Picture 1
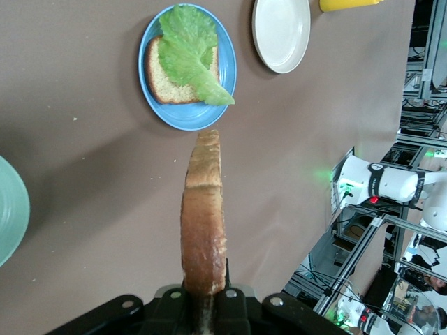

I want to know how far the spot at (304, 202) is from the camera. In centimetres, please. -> ~89.6cm
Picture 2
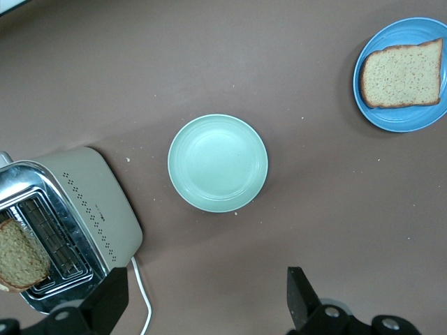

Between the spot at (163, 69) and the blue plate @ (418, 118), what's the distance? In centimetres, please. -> ~49.7cm
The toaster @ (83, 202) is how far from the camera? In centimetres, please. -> ~43.4cm
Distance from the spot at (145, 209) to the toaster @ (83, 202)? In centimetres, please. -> ~16.9cm
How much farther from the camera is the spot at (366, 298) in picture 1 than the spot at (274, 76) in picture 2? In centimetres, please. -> 132.4cm
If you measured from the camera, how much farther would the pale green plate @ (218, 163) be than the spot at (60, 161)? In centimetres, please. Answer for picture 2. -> ~12.1cm
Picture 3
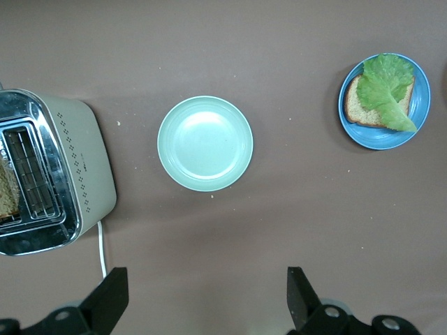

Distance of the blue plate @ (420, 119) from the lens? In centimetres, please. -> ~56.8cm
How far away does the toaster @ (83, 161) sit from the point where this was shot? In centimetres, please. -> ~46.3cm
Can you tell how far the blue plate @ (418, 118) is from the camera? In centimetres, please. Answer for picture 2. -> ~51.0cm
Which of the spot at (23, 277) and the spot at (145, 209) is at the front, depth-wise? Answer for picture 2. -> the spot at (23, 277)
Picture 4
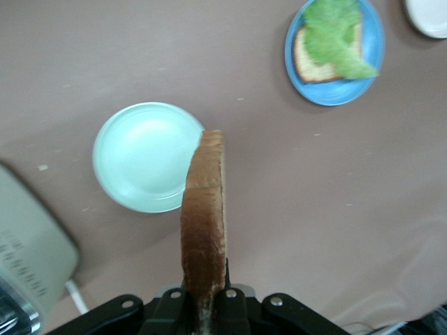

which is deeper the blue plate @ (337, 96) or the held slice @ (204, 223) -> the blue plate
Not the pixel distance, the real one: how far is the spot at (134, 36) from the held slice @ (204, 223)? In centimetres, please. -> ~43.7cm
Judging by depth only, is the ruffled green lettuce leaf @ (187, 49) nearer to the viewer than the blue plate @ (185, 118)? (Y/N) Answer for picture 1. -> Y
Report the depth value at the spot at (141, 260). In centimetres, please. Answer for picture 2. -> ~61.7cm
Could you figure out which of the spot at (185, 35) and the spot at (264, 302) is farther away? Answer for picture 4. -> the spot at (185, 35)
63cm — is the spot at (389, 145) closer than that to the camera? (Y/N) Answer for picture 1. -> N
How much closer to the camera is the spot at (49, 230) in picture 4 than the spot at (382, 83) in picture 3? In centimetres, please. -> 9.1cm
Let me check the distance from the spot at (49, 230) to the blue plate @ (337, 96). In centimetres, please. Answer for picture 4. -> ~57.4cm
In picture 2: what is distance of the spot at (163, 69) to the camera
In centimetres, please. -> ~52.3cm
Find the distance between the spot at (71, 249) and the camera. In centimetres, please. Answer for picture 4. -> ~48.0cm
